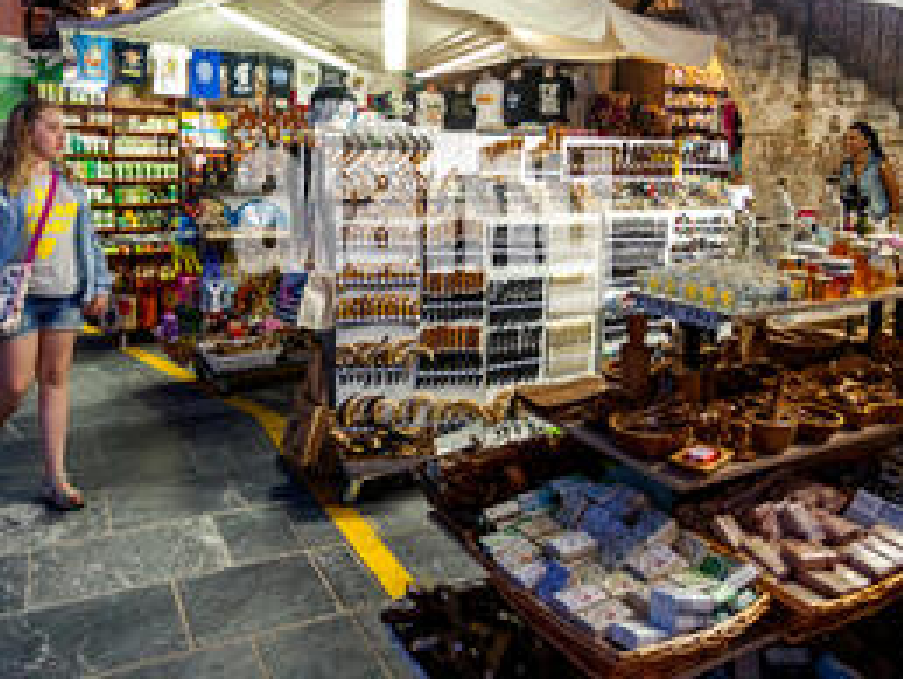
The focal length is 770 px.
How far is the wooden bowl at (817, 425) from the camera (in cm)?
270.9
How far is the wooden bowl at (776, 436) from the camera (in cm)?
258.7
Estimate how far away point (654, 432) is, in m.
2.564
